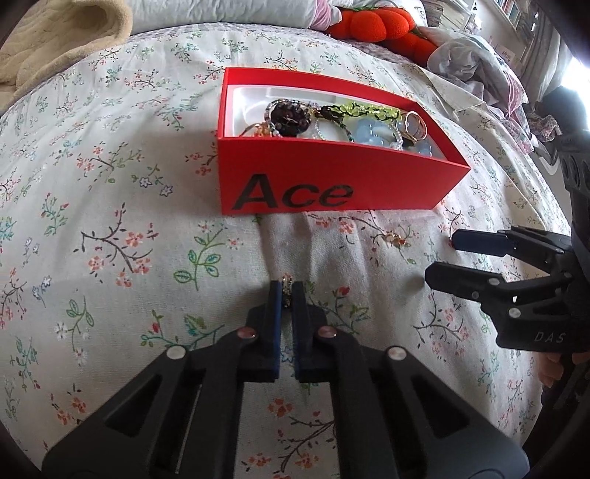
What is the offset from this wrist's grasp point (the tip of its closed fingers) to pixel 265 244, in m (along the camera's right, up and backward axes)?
(-0.011, 0.028, -0.003)

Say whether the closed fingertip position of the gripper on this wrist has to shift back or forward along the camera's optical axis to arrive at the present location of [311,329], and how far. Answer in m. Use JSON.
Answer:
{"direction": "back", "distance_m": 0.050}

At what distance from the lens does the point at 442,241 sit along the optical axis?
6.07 inches

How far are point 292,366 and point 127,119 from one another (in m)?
0.259

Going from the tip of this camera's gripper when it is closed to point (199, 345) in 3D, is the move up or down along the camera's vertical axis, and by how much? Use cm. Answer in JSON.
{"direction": "down", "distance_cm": 2.1}

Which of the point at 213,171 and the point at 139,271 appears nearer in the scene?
the point at 139,271

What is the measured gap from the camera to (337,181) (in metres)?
0.123

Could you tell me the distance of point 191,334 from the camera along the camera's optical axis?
0.099 m

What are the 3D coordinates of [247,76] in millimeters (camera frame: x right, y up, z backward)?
(-27, 114, -136)

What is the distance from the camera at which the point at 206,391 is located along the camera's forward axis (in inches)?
1.92

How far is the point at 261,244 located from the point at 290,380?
0.256 ft

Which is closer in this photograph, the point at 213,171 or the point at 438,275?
the point at 438,275

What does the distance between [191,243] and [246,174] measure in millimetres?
52

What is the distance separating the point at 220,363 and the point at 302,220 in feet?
0.328

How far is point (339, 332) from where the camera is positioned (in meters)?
0.076

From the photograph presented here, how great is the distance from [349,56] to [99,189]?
1.499 feet

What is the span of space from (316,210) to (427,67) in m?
0.732

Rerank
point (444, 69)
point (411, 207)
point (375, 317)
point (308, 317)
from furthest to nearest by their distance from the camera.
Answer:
1. point (444, 69)
2. point (411, 207)
3. point (375, 317)
4. point (308, 317)

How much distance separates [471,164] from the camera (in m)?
0.245

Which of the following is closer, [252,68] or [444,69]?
[252,68]

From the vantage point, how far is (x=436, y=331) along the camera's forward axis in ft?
0.371

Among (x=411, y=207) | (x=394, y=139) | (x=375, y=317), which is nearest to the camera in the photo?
(x=375, y=317)

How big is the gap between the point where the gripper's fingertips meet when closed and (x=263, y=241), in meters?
0.032

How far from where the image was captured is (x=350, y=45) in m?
0.393

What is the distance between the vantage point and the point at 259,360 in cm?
6.7

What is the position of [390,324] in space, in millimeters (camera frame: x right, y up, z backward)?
(59, -52, -111)

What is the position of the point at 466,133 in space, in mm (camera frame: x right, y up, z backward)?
(344, 187, -296)
